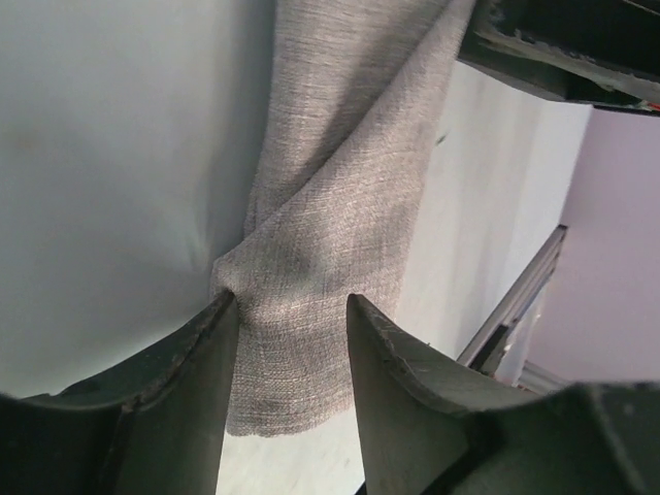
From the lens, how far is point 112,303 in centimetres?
11.5

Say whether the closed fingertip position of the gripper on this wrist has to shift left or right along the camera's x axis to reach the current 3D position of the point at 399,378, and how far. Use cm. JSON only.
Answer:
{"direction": "right", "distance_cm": 2.7}

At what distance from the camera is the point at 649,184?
0.565 m

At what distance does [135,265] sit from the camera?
117 mm

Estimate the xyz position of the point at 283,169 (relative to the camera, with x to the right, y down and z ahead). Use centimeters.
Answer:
(-1.5, -2.4, 13.7)

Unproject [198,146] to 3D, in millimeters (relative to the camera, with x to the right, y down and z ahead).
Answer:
(-37, -28, 121)

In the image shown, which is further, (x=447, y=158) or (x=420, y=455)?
(x=447, y=158)

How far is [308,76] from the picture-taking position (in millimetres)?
131

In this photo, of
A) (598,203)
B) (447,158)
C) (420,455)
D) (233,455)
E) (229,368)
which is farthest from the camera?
(598,203)

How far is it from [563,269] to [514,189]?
37.2cm

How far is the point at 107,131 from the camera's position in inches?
3.89

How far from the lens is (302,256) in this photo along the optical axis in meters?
0.146

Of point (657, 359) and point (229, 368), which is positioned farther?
point (657, 359)

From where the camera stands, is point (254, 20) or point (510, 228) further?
point (510, 228)

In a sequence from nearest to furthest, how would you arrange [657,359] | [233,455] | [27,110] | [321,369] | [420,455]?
[420,455] < [27,110] < [321,369] < [233,455] < [657,359]

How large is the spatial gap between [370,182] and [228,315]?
68mm

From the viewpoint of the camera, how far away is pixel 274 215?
0.457 feet

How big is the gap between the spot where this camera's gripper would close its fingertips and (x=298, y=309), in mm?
6

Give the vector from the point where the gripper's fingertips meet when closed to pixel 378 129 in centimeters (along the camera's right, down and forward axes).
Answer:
(3.1, -5.8, 0.4)

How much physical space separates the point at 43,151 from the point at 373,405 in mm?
88

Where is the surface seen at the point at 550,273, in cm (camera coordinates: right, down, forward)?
(32.2, 3.9, 68.0)

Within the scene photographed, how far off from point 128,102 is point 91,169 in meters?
0.018

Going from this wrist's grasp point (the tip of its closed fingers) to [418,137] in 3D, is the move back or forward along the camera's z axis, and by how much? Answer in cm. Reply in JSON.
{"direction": "forward", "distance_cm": 2.3}

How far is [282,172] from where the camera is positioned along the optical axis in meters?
0.138

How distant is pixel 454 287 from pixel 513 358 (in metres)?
0.393

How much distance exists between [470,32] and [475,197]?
156 millimetres

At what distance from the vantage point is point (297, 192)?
0.143 meters
